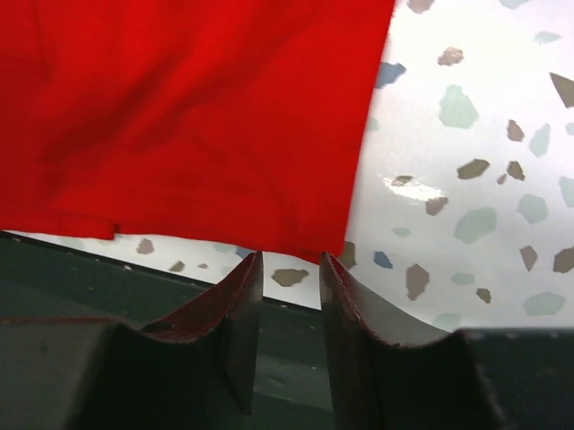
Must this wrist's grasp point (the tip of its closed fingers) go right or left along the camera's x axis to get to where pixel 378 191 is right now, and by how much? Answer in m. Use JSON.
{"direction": "right", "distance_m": 0.042}

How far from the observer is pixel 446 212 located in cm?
17.0

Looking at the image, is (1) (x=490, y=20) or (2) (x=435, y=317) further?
(2) (x=435, y=317)

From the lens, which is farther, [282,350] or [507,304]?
[282,350]

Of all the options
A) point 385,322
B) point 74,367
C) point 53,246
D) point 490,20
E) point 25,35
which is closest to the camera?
point 74,367

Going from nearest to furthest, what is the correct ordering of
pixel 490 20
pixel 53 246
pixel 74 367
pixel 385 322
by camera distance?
pixel 74 367, pixel 385 322, pixel 490 20, pixel 53 246

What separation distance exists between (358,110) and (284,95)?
33mm

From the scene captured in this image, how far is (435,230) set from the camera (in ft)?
0.57

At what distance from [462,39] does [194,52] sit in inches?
4.50

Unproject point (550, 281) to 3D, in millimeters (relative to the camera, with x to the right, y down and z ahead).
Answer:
(129, 31, 175)

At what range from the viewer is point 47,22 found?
0.16 metres

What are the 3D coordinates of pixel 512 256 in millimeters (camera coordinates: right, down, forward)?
(108, 18, 173)

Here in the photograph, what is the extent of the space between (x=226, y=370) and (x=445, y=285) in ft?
0.47

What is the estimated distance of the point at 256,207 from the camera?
0.17m

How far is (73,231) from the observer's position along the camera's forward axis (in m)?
0.19

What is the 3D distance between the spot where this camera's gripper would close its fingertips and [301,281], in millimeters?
44

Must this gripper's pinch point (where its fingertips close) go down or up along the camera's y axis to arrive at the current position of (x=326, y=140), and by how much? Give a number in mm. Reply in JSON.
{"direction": "up", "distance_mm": 55}

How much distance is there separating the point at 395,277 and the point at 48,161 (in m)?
0.19

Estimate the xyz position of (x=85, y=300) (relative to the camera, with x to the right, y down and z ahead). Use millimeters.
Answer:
(-124, 48, 208)

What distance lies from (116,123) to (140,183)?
0.101ft

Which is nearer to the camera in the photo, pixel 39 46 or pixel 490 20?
pixel 490 20

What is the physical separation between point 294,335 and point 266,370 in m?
0.03

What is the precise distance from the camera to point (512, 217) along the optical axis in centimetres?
16.7

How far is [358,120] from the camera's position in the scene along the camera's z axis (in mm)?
158

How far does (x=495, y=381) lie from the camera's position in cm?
3.0

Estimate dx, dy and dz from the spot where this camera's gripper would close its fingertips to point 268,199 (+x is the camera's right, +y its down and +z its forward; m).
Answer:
(-0.011, -0.028, 0.024)

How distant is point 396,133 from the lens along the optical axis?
0.16 metres
